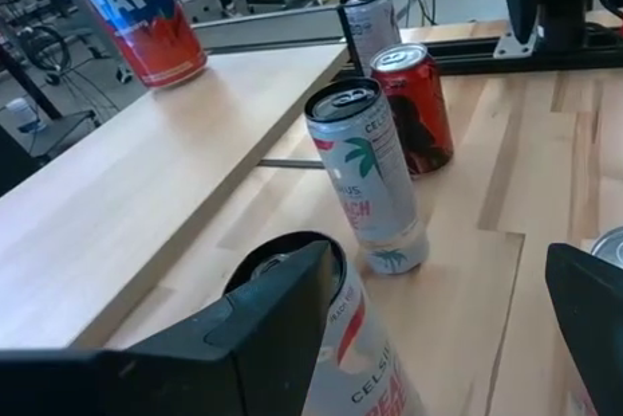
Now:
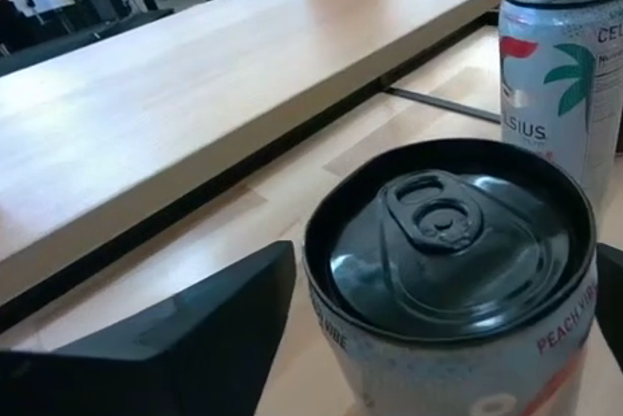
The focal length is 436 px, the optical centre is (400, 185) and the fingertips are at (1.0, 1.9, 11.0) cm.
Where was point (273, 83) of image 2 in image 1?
[168, 216]
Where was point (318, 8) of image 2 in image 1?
[180, 134]
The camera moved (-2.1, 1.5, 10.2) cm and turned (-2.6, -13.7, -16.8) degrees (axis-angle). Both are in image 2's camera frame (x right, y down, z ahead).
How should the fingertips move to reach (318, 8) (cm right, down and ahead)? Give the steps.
Match in image 1: (180, 134)
Lens distortion: small
Without the rotation = (180, 134) rotated by (2.6, 13.7, 16.8) degrees = (321, 76)
Parallax in y = 76 - 8 = 68 px
Pixels from centre = 76 - 185 = -109 px
Depth = (focal length × move down - pixels from centre × move ahead) / parallax = (436 × 1.5 - (-109) × 10.2) / 68 = (654 - (-1111.8)) / 68 = 1765.8 / 68 = 26.0 cm
Right of the camera = (x - centre x) × depth / focal length = (318 - 400) × 26.0 / 436 = -4.9 cm
Down from the camera = (y - centre y) × depth / focal length = (8 - 185) × 26.0 / 436 = -10.6 cm
Offset = (right, down, depth) - fingertips = (-4.9, -10.6, 26.0) - (1.0, 1.9, 11.0) = (-5.9, -12.5, 15.0) cm
Between the fingers? no
